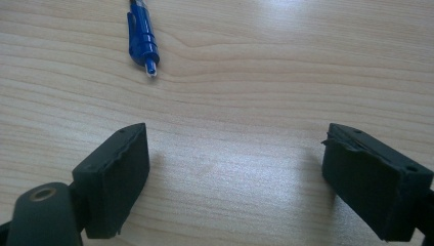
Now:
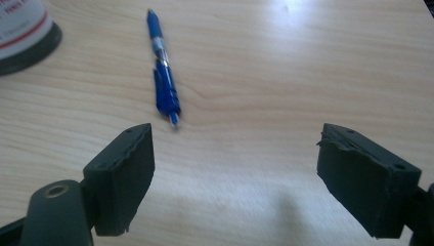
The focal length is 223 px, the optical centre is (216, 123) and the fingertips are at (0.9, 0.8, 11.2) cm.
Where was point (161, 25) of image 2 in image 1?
out of view
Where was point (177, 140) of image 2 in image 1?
[155, 93]
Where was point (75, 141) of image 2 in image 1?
[29, 94]
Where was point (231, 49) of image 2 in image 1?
out of view
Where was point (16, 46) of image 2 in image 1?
out of view
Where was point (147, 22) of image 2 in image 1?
out of view
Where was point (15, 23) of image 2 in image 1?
out of view
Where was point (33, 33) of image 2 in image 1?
out of view
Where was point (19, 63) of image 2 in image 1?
out of view
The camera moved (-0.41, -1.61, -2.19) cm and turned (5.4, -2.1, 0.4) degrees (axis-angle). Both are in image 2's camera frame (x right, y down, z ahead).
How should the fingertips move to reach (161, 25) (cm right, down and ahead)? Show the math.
Same point in image 1: out of view, so can't triangulate
Depth ≈ 22.2 cm
Right of the camera = (x - centre x) * depth / focal length = (161 - 216) * 22.2 / 223 = -5.5 cm
Down from the camera = (y - centre y) * depth / focal length = (25 - 123) * 22.2 / 223 = -9.8 cm
From the fingertips = (right, down, depth) - fingertips = (-5.5, -9.8, 22.2) - (0.9, 0.8, 11.2) = (-6.4, -10.6, 11.0) cm
Between the fingers? no
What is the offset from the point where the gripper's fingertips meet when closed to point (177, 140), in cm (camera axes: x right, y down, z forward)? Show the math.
Same point in image 1: (155, 93)
Lens distortion: small
Corrected for the turn = (155, 93) rotated by (-5.4, 2.1, -0.4) degrees = (164, 115)
Disparity in y = 115 - 140 = -25 px
Pixels from centre = 115 - 123 = -8 px
Depth = (focal length * move down - pixels from centre * move ahead) / disparity = (223 * (-1.61) - (-8) * (-2.19)) / (-25) = (-359.03 - 17.52) / (-25) = -376.55 / (-25) = 15.1 cm
Right of the camera = (x - centre x) * depth / focal length = (177 - 216) * 15.1 / 223 = -2.6 cm
Down from the camera = (y - centre y) * depth / focal length = (140 - 123) * 15.1 / 223 = 1.2 cm
From the fingertips = (right, down, depth) - fingertips = (-2.6, 1.2, 15.1) - (0.9, 0.8, 11.2) = (-3.5, 0.4, 3.9) cm
Between the fingers? no
